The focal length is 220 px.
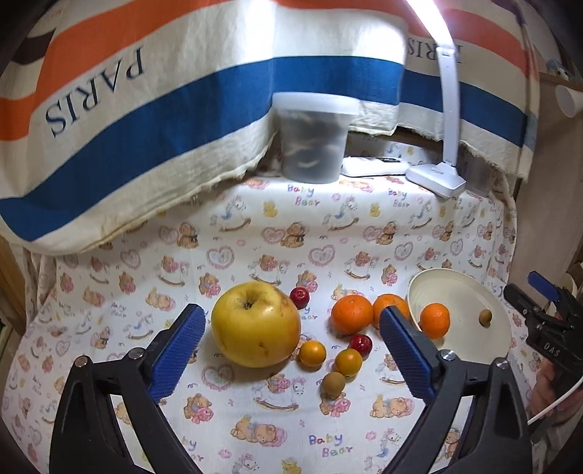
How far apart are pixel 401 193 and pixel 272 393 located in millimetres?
286

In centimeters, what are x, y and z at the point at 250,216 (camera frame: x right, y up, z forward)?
(-4.6, 3.1, 25.0)

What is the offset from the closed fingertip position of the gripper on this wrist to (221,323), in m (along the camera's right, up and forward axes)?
(-0.060, -0.035, 0.050)

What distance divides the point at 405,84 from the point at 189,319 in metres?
0.43

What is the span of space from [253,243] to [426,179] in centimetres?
26.6

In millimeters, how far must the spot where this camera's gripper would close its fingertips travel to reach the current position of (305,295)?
157

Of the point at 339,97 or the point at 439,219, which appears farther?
the point at 439,219

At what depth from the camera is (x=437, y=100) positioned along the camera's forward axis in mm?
257

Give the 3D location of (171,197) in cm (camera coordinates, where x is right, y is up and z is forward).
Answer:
(-11.6, 4.5, 19.4)

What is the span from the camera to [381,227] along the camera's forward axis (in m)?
0.29

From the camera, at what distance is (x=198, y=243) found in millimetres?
263

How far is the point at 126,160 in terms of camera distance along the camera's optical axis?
0.531 feet

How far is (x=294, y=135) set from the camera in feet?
0.76

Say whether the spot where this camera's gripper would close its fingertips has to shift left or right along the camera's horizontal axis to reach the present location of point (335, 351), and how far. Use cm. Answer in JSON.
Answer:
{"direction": "right", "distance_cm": 5.2}

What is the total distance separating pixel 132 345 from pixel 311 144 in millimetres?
323

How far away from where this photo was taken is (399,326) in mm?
88

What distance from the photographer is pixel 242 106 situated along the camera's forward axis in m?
0.18

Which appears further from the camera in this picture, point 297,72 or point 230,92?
point 297,72

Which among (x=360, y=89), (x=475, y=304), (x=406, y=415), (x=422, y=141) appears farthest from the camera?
(x=422, y=141)

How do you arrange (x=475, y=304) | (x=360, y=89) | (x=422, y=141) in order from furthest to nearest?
(x=422, y=141)
(x=475, y=304)
(x=360, y=89)

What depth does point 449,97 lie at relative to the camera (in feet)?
0.69

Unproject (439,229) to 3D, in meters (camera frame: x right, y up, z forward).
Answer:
(0.245, 0.023, 0.308)

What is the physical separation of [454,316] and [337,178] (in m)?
0.27

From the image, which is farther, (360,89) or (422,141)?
(422,141)

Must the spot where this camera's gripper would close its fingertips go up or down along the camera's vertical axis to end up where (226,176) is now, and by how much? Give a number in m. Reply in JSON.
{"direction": "up", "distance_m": 0.103}

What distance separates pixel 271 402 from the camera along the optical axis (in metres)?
0.18
